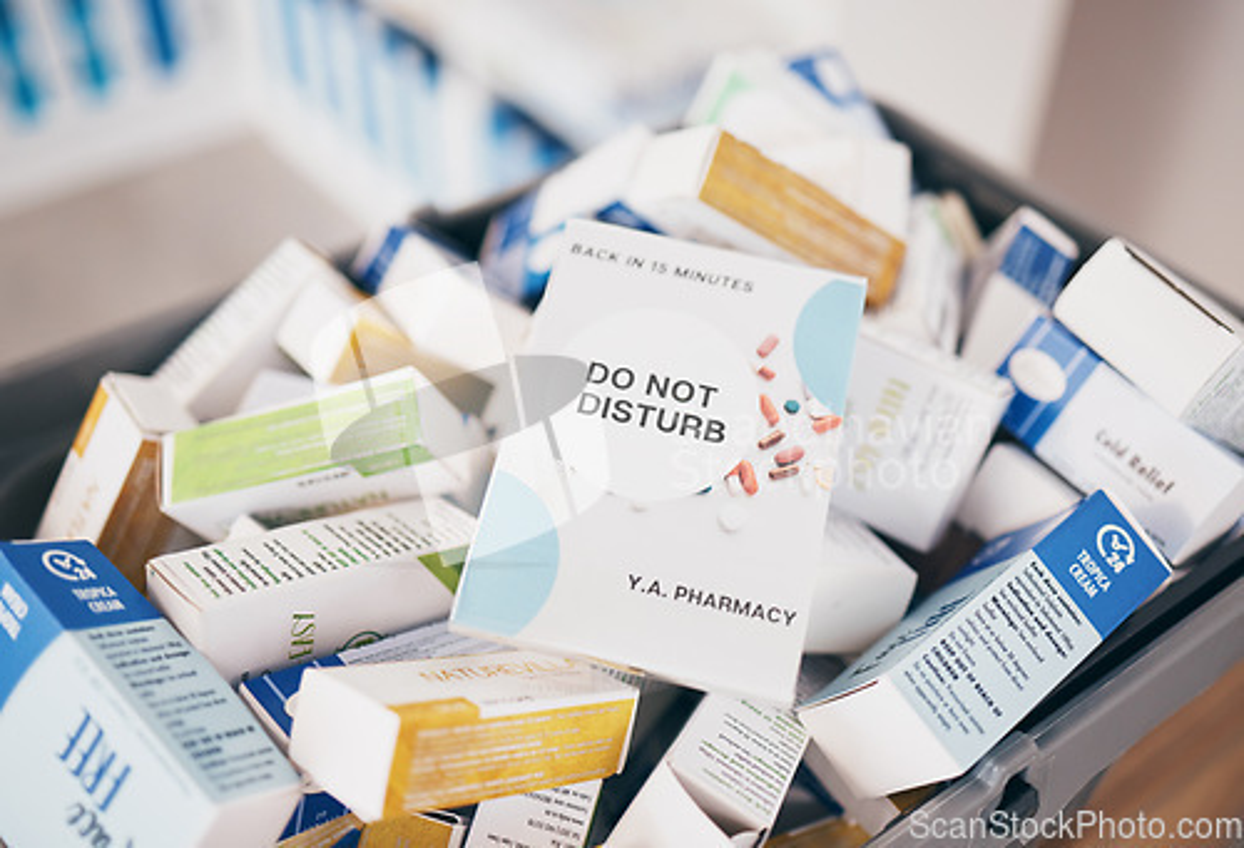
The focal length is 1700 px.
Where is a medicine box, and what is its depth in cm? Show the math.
Pixel: (984, 650)
Opposite edges: (834, 764), (1138, 528)
Size in pixels = √((1138 − 834)² + (764 − 528)²) = 385 px
Actual size ≈ 11.5 cm
Depth = focal length × actual size ÷ size in pixels = 1700 × 11.5 ÷ 385 = 50.8 cm
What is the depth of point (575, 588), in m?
0.496
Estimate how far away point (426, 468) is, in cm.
55.3
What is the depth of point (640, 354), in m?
0.523
